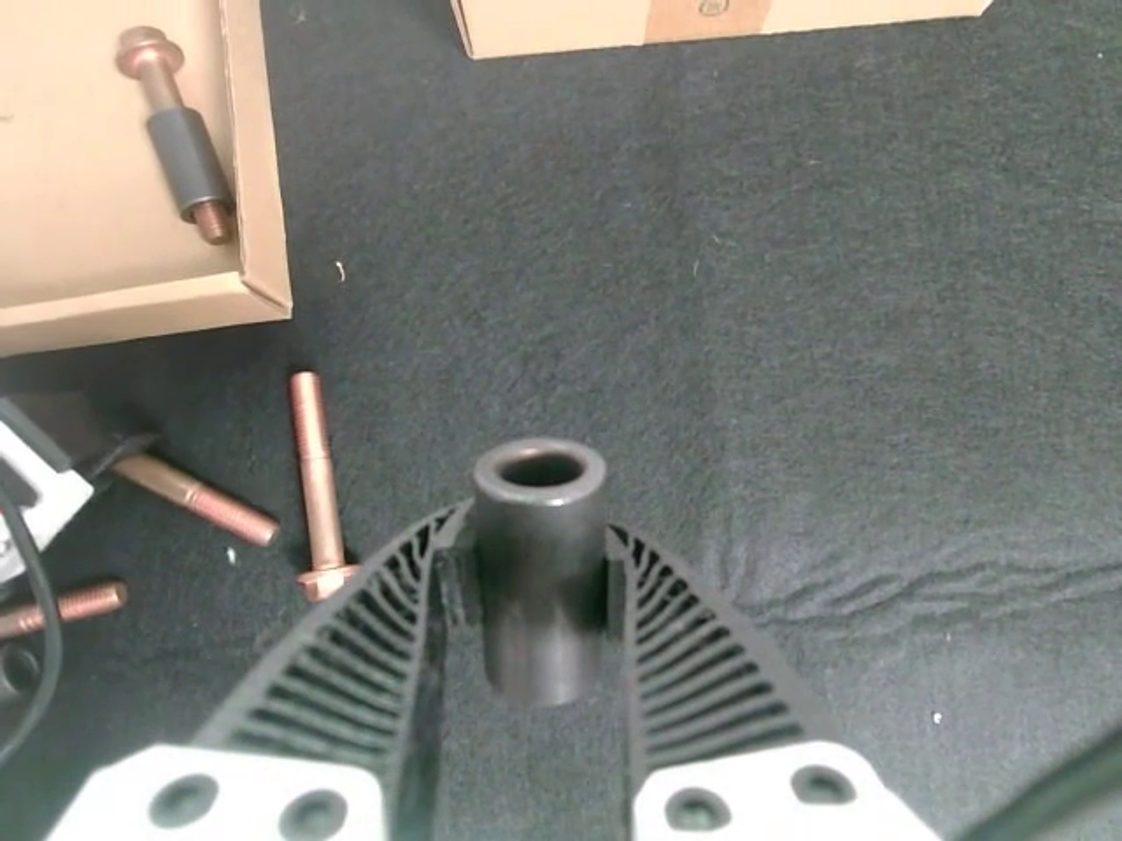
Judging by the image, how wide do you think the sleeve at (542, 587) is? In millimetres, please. 21 millimetres
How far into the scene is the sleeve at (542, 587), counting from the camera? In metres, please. 0.117 metres
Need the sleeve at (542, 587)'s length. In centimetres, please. 4.3 centimetres
